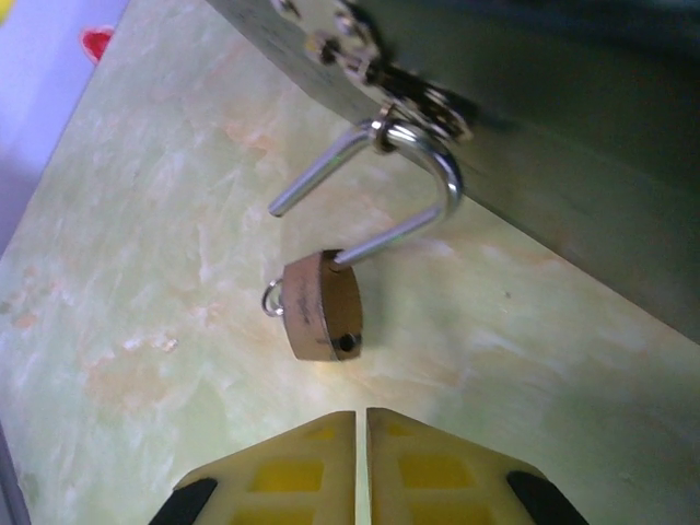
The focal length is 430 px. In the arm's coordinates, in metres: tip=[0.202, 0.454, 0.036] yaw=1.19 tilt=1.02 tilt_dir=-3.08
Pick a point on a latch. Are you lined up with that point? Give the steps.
Latch: at (394, 77)
Going straight down, the gripper lands at: (411, 433)
Error right in the picture ≈ 0.034 m (measured in the arm's xy plane; from this camera angle, the point appears left of the landing spot)
Error up in the picture ≈ 0.052 m
Picture right, in the arm's axes = (cos(yaw), sin(yaw)) = (cos(1.19), sin(1.19)) = (0.372, 0.928)
Picture up, in the arm's axes = (-sin(yaw), cos(yaw)) = (-0.928, 0.372)
Move = error right × picture right + error up × picture up = 0.034 × (0.372, 0.928) + 0.052 × (-0.928, 0.372) = (-0.036, 0.051) m
Goal = tip + move = (0.202, 0.454) + (-0.036, 0.051) = (0.166, 0.505) m
Distance to move = √((-0.036)² + 0.051²) = 0.062 m
Lined up (within 0.02 m)? 0.062 ≥ 0.02, so no
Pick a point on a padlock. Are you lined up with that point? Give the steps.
Padlock: at (325, 310)
Going straight down, the gripper lands at: (411, 433)
Error right in the picture ≈ -0.010 m
Error up in the picture ≈ 0.030 m
Picture right, in the arm's axes = (cos(yaw), sin(yaw)) = (cos(1.19), sin(1.19)) = (0.372, 0.928)
Picture up, in the arm's axes = (-sin(yaw), cos(yaw)) = (-0.928, 0.372)
Move = error right × picture right + error up × picture up = -0.010 × (0.372, 0.928) + 0.030 × (-0.928, 0.372) = (-0.032, 0.002) m
Goal = tip + move = (0.202, 0.454) + (-0.032, 0.002) = (0.170, 0.456) m
Distance to move = √((-0.032)² + 0.002²) = 0.032 m
Lined up (within 0.02 m)? 0.032 ≥ 0.02, so no
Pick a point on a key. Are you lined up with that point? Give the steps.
Key: at (270, 299)
Going straight down, the gripper lands at: (411, 433)
Error right in the picture ≈ -0.052 m
Error up in the picture ≈ 0.048 m
Picture right, in the arm's axes = (cos(yaw), sin(yaw)) = (cos(1.19), sin(1.19)) = (0.372, 0.928)
Picture up, in the arm's axes = (-sin(yaw), cos(yaw)) = (-0.928, 0.372)
Move = error right × picture right + error up × picture up = -0.052 × (0.372, 0.928) + 0.048 × (-0.928, 0.372) = (-0.064, -0.030) m
Goal = tip + move = (0.202, 0.454) + (-0.064, -0.030) = (0.138, 0.424) m
Distance to move = √((-0.064)² + (-0.030)²) = 0.071 m
Lined up (within 0.02 m)? 0.071 ≥ 0.02, so no
